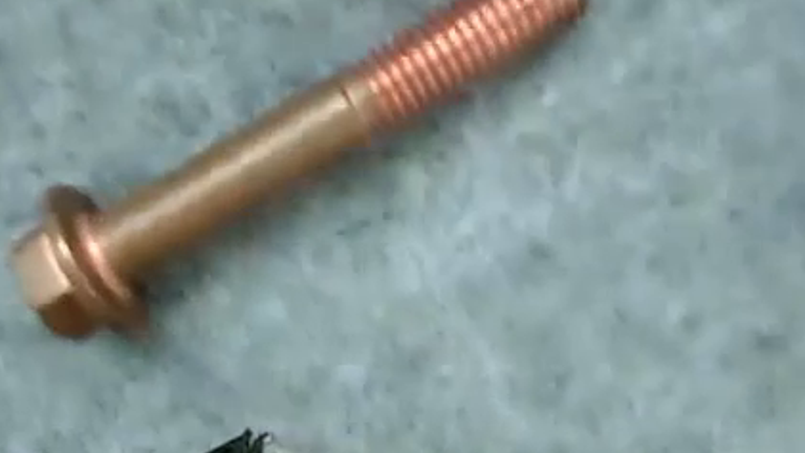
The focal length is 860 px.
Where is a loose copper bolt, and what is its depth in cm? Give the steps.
Position in the image: (285, 144)
Endpoints: (24, 293), (586, 6)
Apparent span = sqrt((586 - 24)**2 + (293 - 6)**2) = 631 px
Actual span ~ 7.7 cm
Distance = focal length * actual span / apparent span = 860 * 7.7 / 631 = 10.5 cm
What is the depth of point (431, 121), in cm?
11.1
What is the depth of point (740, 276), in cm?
11.6
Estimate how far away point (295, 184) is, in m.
0.111
